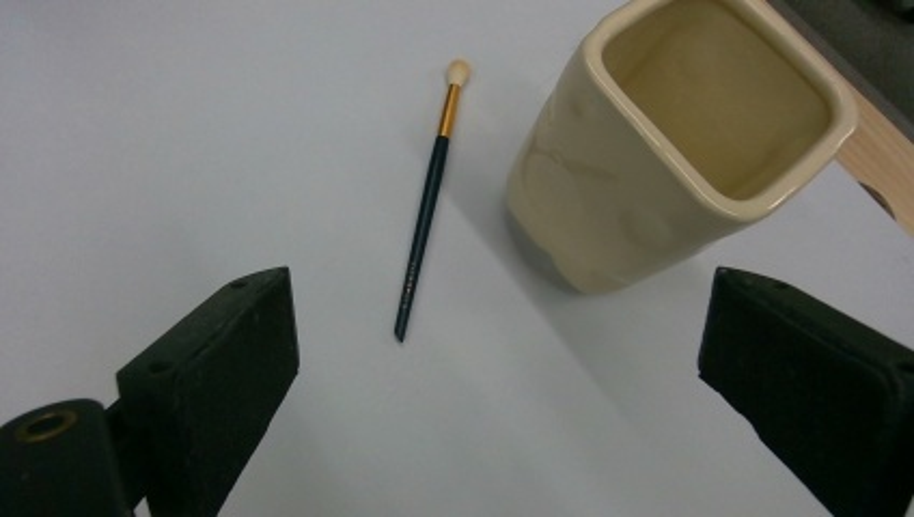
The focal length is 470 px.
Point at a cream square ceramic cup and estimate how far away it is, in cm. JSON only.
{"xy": [697, 119], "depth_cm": 20.8}
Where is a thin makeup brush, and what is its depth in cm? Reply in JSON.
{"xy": [458, 70], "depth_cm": 26.3}
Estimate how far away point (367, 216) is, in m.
0.232
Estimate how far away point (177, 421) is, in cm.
6.0
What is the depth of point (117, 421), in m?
0.061
